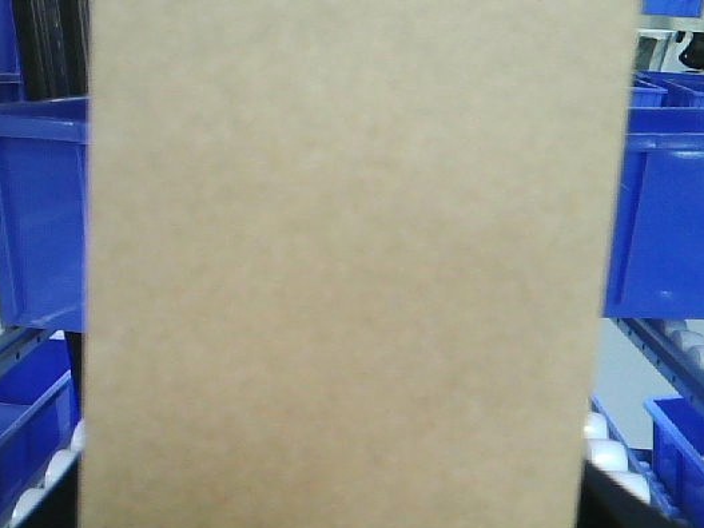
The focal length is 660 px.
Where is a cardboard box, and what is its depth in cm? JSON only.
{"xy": [350, 321], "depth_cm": 7.0}
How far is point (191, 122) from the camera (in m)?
0.067
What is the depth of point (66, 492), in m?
0.088
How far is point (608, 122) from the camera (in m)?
0.070
